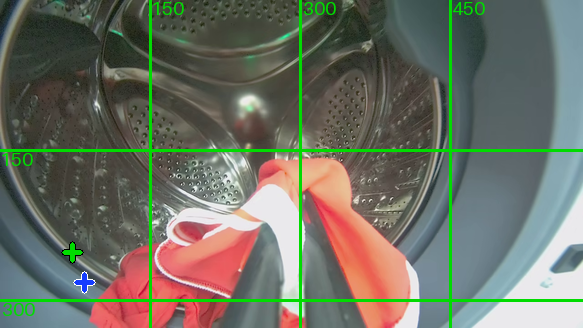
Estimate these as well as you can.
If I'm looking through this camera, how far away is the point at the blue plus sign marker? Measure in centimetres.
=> 19.1 centimeters
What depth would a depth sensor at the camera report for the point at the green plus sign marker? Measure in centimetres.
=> 20.2 centimeters
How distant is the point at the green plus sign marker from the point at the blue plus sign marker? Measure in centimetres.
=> 3.4 centimeters
